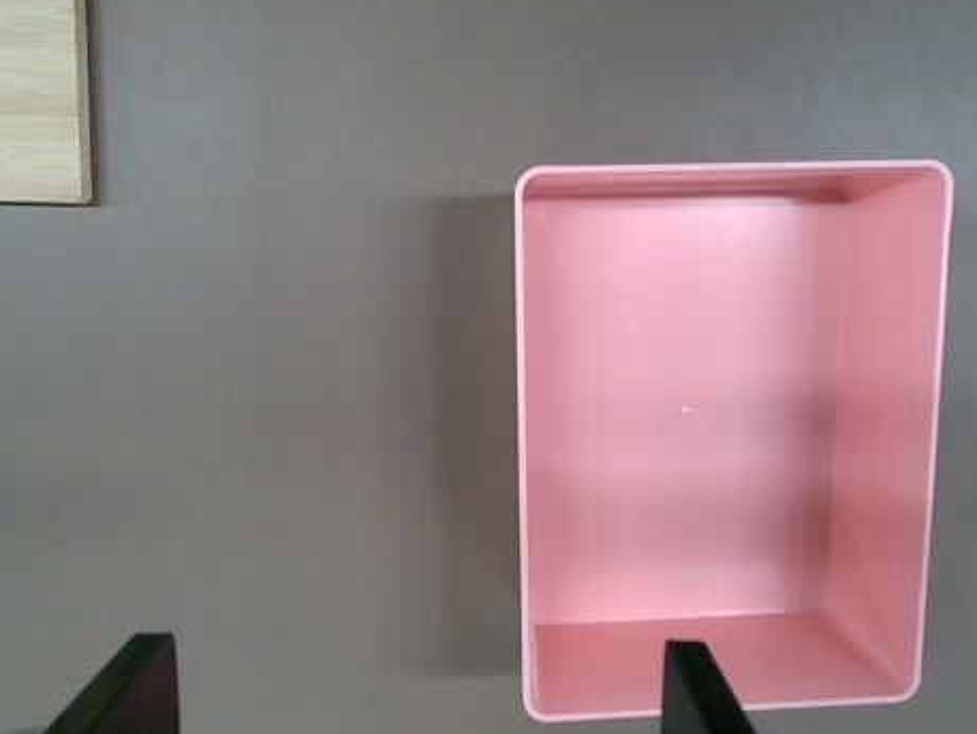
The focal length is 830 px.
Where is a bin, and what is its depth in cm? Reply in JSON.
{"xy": [886, 418], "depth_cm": 52.0}
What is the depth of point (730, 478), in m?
0.57
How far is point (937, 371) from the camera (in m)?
0.47
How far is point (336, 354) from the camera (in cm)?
54.8
